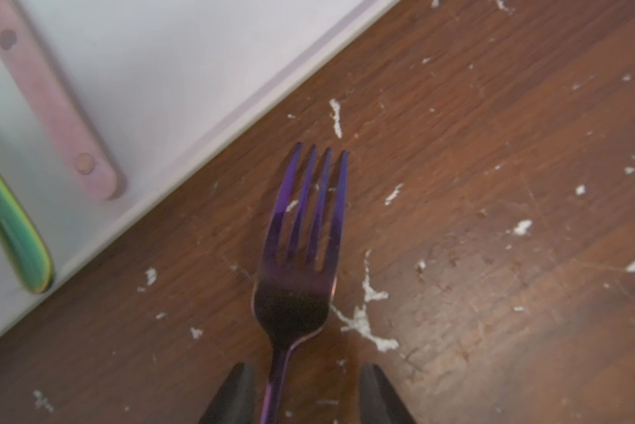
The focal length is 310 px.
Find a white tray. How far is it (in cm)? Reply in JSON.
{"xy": [189, 3], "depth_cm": 11.5}
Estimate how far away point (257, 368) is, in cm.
10.6
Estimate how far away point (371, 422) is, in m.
0.075
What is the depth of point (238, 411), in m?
0.072
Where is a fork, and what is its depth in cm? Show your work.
Location: (292, 294)
Endpoints: (255, 288), (329, 305)
Size in the image = √((329 - 255)² + (305 - 288)²) = 76 px
Real size ≈ 2.5 cm
Depth = focal length · real size / size in the image = 310 · 2.5 / 76 = 10.2 cm
